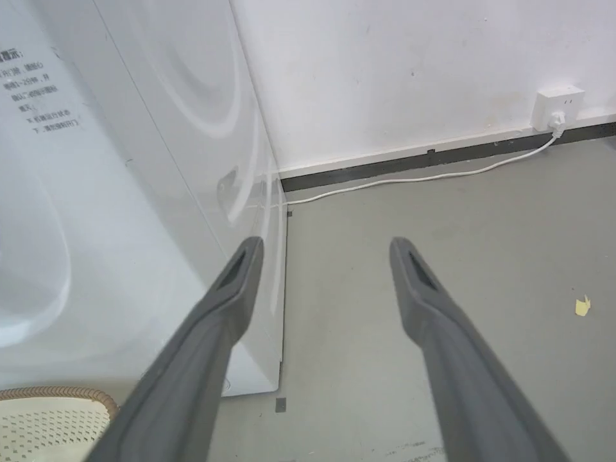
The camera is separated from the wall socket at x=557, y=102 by 0.690 m.
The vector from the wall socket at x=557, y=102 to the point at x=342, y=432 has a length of 0.828 m.
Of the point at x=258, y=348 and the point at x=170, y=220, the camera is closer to the point at x=170, y=220.
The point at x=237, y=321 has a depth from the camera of 0.086 m.
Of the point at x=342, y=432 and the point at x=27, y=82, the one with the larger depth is the point at x=342, y=432.
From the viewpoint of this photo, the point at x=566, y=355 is 0.441 m away.
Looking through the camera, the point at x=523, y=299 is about 0.516 m away.
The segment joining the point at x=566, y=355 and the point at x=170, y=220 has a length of 0.560 m.
